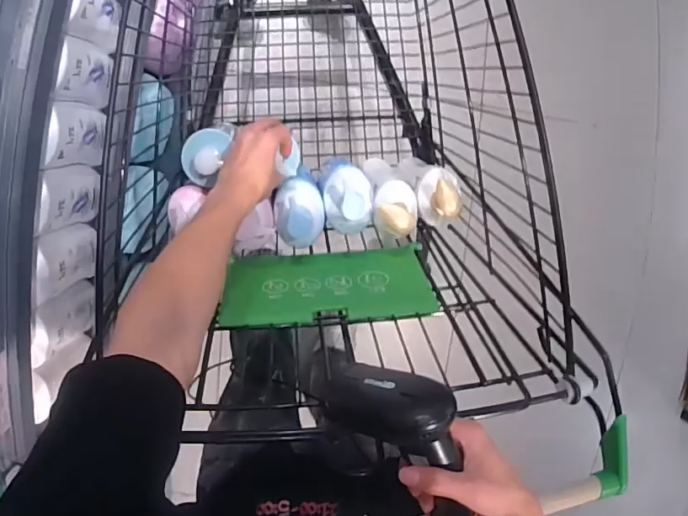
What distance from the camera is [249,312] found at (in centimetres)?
58.8

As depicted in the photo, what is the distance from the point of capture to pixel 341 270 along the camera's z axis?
0.677 metres

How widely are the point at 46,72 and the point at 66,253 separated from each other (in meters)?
0.300

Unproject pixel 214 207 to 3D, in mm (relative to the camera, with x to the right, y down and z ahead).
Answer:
(-127, -48, 498)

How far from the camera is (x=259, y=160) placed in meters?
0.563

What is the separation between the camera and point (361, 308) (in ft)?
1.968

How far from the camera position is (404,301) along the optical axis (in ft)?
1.996

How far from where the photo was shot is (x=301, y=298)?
622mm

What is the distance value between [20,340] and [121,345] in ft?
0.912

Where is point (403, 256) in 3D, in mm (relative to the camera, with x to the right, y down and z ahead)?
(81, -1, 711)

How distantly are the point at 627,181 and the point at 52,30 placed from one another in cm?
145.4

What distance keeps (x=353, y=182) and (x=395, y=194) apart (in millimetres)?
72

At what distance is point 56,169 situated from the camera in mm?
614

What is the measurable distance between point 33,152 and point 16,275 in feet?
0.443

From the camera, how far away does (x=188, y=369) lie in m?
0.362

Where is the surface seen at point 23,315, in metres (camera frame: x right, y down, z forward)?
(-0.355, 0.079, 0.498)

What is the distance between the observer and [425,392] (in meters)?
0.372
